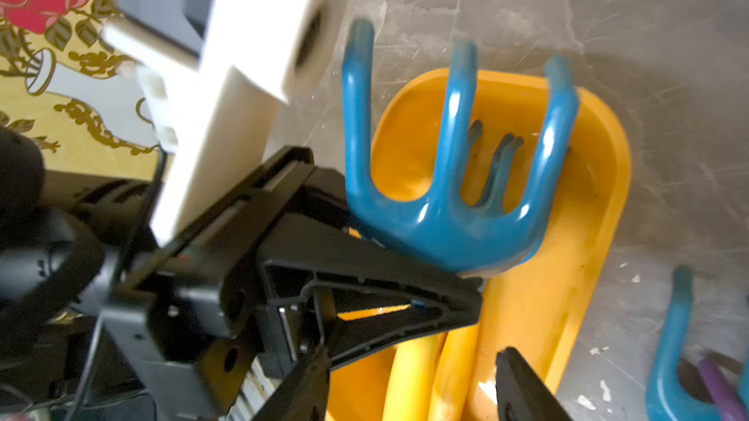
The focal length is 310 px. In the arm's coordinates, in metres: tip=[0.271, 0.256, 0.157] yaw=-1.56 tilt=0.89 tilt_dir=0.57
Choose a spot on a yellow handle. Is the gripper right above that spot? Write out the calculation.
Yellow handle: pixel (408, 396)
Spot straight below the gripper: (522, 315)
Gap right in the image ≈ -0.050 m
Gap up in the image ≈ -0.038 m
Image right, in the arm's axes = (cos(yaw), sin(yaw)) = (cos(-1.56), sin(-1.56)) = (0.011, -1.000)
Image up, in the arm's axes = (-sin(yaw), cos(yaw)) = (1.000, 0.011)
Move = gap right · image right + gap up · image up = -0.050 · (0.011, -1.000) + (-0.038) · (1.000, 0.011) = (-0.039, 0.050) m
Goal = tip + move = (0.271, 0.256) + (-0.039, 0.050) = (0.232, 0.306) m
Distance to move = √((-0.039)² + 0.050²) = 0.063 m
Lined up (within 0.02 m)? 0.063 ≥ 0.02, so no
